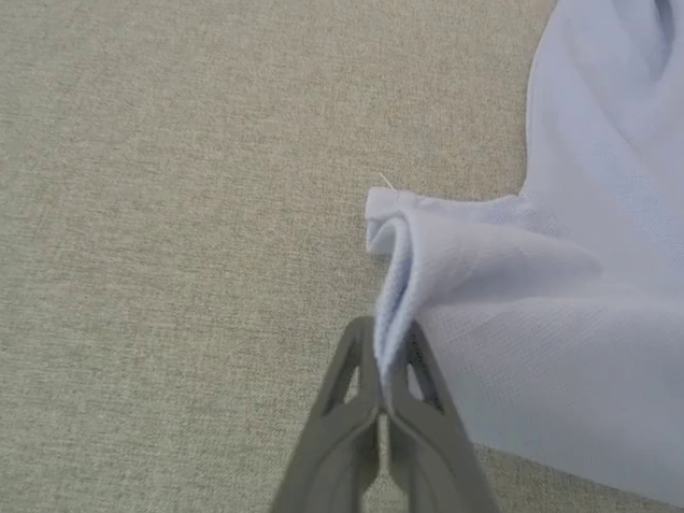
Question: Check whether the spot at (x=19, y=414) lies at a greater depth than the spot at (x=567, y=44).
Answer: no

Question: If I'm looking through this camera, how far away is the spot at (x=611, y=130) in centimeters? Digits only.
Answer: 22.4

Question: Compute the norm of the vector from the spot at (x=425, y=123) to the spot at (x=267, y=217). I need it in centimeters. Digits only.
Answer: 8.6

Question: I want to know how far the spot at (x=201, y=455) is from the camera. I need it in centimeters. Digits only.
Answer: 17.0

